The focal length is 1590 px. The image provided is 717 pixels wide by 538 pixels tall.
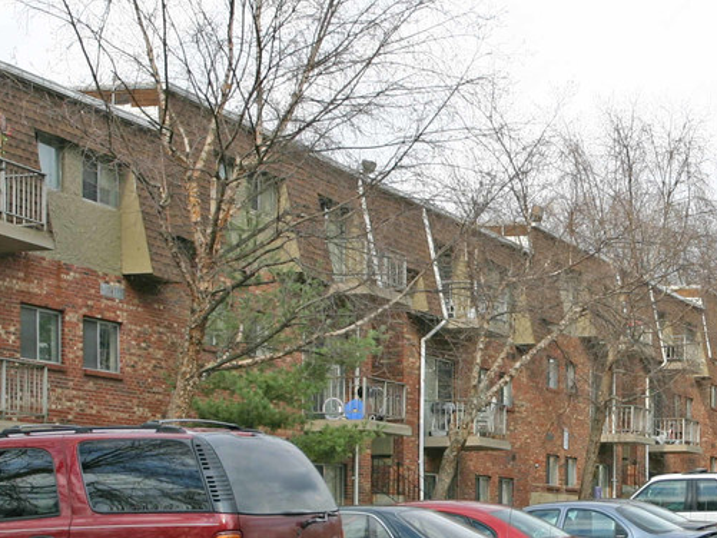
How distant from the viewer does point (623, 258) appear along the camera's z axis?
35392 mm

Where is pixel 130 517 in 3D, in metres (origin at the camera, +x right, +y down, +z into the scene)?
(-1.50, 1.65, 10.84)

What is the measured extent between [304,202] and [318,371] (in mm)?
4689

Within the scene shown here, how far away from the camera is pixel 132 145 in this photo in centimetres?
2397

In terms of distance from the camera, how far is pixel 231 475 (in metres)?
10.8

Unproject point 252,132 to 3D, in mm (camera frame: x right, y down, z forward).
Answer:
(-1329, -1734, 20542)

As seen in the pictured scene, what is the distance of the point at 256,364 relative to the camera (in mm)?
22843

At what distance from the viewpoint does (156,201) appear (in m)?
22.0

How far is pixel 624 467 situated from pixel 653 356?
12.5m

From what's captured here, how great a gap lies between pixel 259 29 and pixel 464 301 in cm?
1499

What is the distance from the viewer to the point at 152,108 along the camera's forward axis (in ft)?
91.4

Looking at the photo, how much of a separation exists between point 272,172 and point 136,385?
19.0 feet

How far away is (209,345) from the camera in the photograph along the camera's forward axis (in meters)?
28.2

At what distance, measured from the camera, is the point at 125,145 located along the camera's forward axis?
22927 mm

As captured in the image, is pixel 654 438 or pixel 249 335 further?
pixel 654 438

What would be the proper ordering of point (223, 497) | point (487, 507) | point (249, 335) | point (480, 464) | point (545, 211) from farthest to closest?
point (480, 464), point (545, 211), point (249, 335), point (487, 507), point (223, 497)

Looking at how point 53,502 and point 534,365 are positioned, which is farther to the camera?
point 534,365

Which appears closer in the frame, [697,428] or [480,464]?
[480,464]

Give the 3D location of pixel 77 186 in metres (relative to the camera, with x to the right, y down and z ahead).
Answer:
(-4.49, -1.33, 26.44)

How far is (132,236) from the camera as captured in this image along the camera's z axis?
90.8 feet

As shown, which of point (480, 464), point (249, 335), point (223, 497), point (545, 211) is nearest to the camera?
point (223, 497)

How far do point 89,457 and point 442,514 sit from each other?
559cm

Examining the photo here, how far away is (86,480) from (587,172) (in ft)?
84.5
